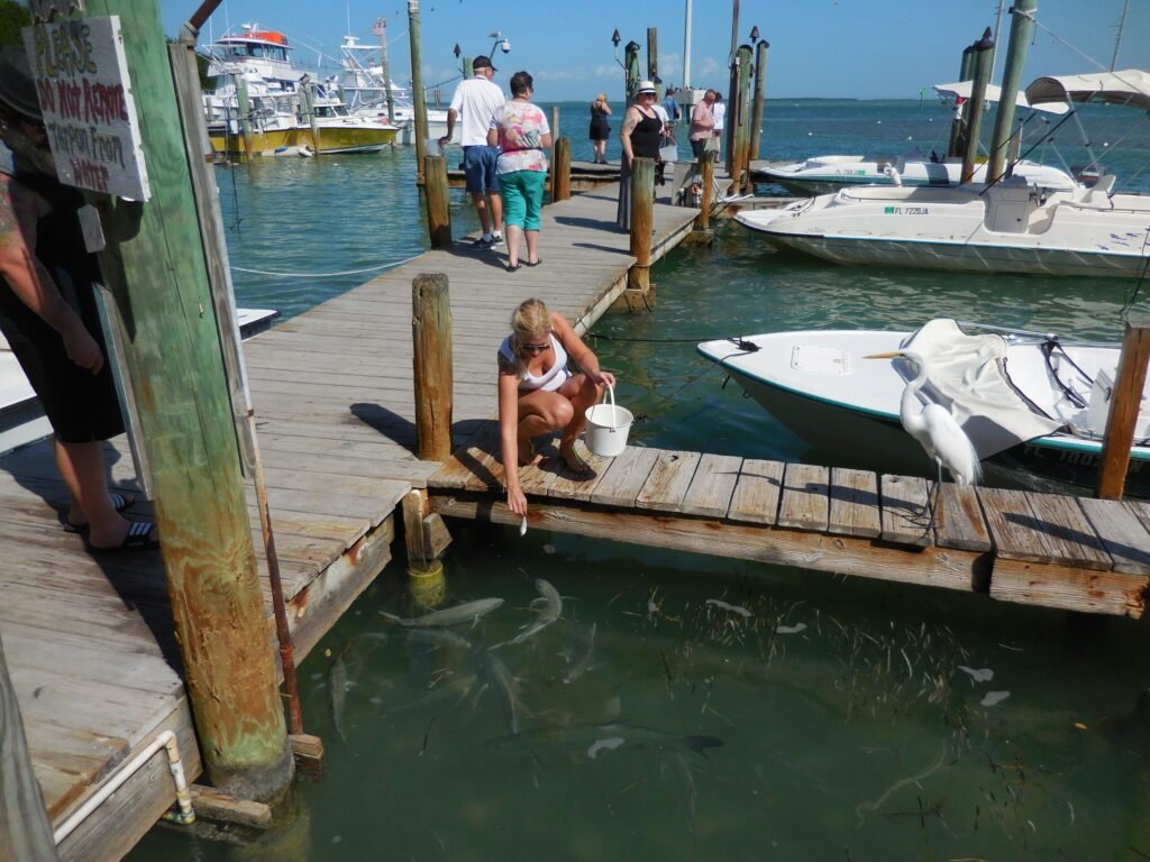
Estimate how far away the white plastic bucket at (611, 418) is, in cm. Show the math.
Opposite edges: (608, 386), (608, 457)
Actual size ≈ 37.1 cm
Size in the image = 457 - 386 = 71 px
Focal length ≈ 840 px
Depth = focal length · actual size / size in the image = 840 · 37.1 / 71 = 438.9 cm
